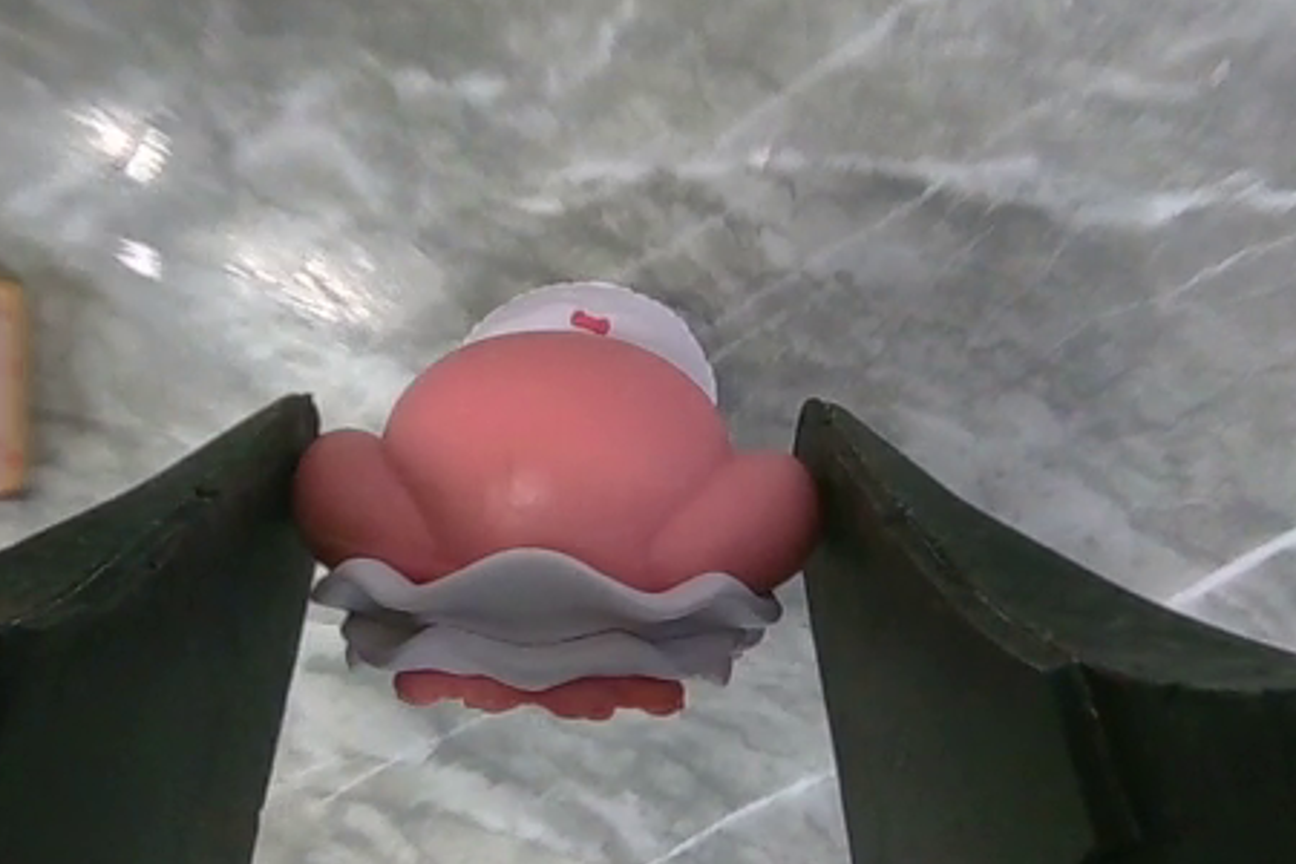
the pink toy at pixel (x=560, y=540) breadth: 5 centimeters
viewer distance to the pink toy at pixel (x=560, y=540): 12 centimeters
